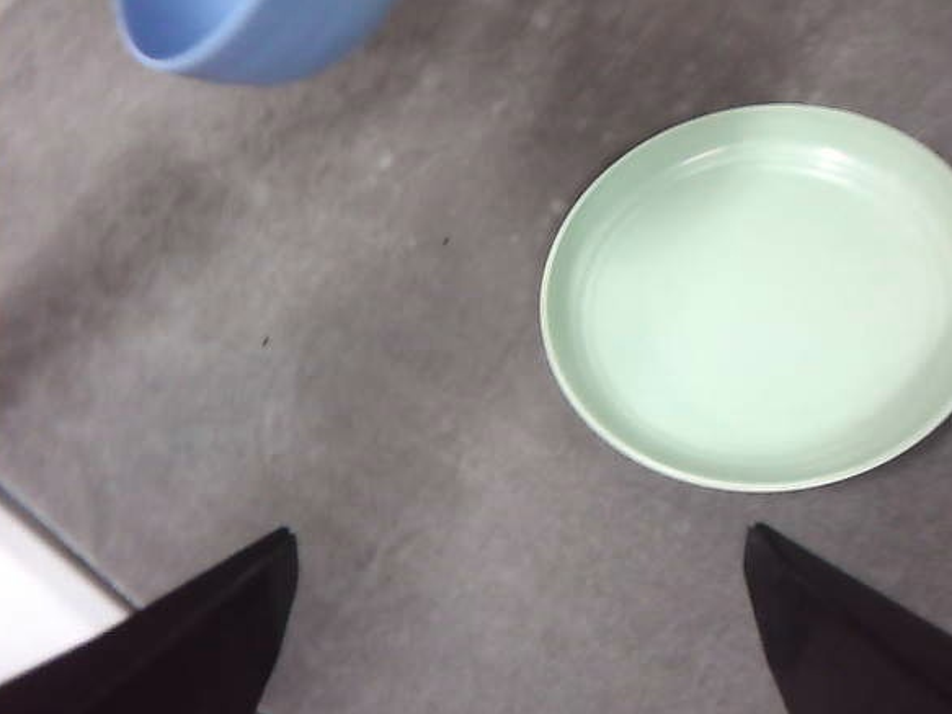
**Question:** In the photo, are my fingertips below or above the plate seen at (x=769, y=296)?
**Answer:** below

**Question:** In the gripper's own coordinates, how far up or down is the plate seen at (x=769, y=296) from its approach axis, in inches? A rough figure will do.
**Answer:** down by 1 inch

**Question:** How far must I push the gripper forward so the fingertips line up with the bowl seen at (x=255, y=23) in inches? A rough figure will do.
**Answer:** 7 inches

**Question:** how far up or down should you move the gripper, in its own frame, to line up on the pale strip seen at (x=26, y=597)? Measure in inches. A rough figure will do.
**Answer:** down by 8 inches

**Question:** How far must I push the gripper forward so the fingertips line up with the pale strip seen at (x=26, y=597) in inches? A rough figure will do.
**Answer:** 9 inches

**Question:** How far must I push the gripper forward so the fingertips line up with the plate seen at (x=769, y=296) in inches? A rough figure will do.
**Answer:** 10 inches

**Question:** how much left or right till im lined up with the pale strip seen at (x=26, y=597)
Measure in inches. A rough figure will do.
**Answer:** left by 11 inches

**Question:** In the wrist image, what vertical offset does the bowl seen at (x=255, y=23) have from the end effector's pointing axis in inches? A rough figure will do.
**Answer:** up by 4 inches

